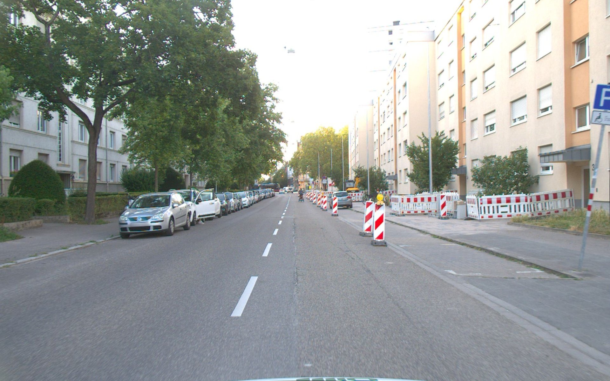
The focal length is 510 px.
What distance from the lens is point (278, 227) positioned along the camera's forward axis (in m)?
22.0

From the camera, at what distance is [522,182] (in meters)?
25.7

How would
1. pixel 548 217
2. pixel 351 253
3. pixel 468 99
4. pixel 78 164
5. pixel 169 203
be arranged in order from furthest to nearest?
pixel 78 164, pixel 468 99, pixel 548 217, pixel 169 203, pixel 351 253

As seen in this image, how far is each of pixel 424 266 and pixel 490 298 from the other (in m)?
3.27

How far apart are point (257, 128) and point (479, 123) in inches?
1768

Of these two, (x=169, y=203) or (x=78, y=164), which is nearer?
(x=169, y=203)

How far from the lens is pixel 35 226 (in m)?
20.4

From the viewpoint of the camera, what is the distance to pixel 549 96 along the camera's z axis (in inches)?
978

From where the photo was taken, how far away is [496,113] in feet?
106

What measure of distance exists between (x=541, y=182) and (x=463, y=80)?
17.4 m

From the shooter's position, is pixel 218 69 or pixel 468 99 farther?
pixel 468 99

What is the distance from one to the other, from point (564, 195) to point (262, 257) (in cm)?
1643

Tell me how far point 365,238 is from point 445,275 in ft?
24.8

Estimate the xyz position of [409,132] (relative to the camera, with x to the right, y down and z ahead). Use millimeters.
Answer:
(9615, -5024, 49682)

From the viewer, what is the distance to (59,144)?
39344 millimetres

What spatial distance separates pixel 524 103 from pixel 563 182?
20.7 feet

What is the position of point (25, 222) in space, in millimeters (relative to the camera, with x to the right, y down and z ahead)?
(-11082, 1296, 19988)

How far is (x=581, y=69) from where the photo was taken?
22116 millimetres

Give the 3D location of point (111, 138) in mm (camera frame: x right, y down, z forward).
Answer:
(-19483, -4542, 50301)

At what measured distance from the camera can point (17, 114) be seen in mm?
15896

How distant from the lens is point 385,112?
68574 millimetres

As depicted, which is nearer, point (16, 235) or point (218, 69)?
point (16, 235)

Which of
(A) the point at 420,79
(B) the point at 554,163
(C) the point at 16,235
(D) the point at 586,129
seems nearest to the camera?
(C) the point at 16,235
